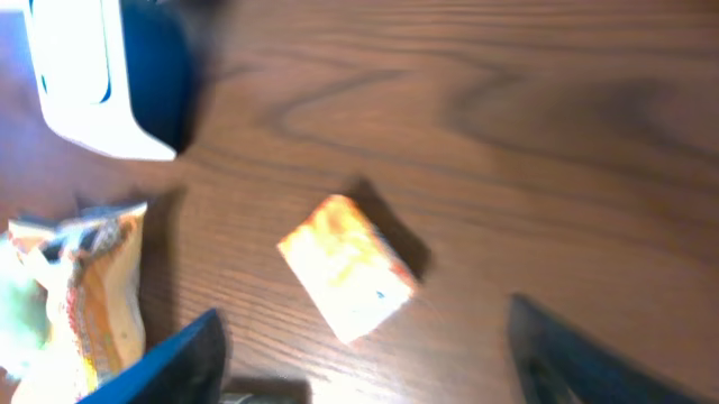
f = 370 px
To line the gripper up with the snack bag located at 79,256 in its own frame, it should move 19 cm to the left and 6 cm down.
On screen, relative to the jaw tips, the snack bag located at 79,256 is higher.
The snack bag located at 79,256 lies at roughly 24 cm from the camera.
